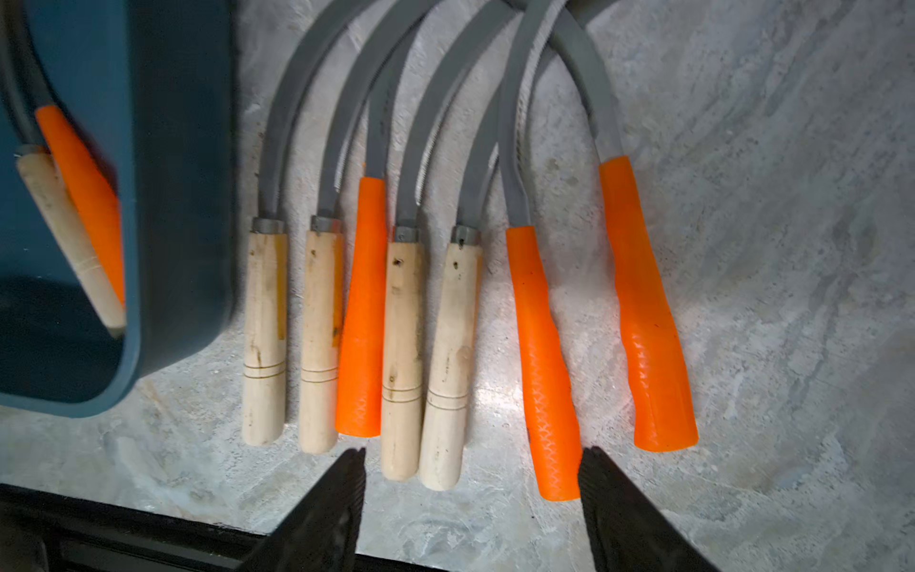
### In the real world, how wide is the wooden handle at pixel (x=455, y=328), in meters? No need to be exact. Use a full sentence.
The true width of the wooden handle at pixel (x=455, y=328) is 0.02 m.

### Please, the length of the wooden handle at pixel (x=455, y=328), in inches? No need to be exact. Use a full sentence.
Taking its longest dimension, the wooden handle at pixel (x=455, y=328) measures about 5 in.

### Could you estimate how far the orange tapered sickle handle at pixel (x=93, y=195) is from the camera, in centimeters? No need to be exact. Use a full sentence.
Measured from the camera, the orange tapered sickle handle at pixel (x=93, y=195) is 21 cm away.

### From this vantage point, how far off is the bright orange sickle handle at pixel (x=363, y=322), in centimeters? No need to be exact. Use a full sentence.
The bright orange sickle handle at pixel (x=363, y=322) lies at roughly 19 cm from the camera.

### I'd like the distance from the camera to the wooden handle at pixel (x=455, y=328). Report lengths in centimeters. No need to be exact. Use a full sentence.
Measured from the camera, the wooden handle at pixel (x=455, y=328) is 17 cm away.

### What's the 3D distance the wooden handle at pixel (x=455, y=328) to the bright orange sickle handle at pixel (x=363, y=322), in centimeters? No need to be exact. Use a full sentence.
From the wooden handle at pixel (x=455, y=328) to the bright orange sickle handle at pixel (x=363, y=322) it is 6 cm.

